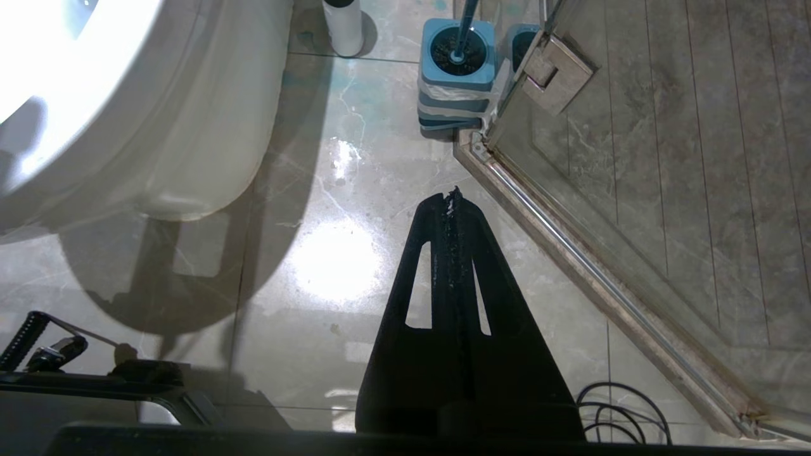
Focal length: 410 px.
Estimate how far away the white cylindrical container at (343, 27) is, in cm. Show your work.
True size ~ 5.6 cm
Endpoints: (328, 29), (361, 26)
Size in the image = sqrt((361 - 328)**2 + (29 - 26)**2) = 33 px
Distance from the camera = focal length * true size / size in the image = 410 * 5.6 / 33 = 69.6 cm
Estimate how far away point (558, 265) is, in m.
0.655
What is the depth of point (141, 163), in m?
0.371
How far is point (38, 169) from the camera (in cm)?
27.4
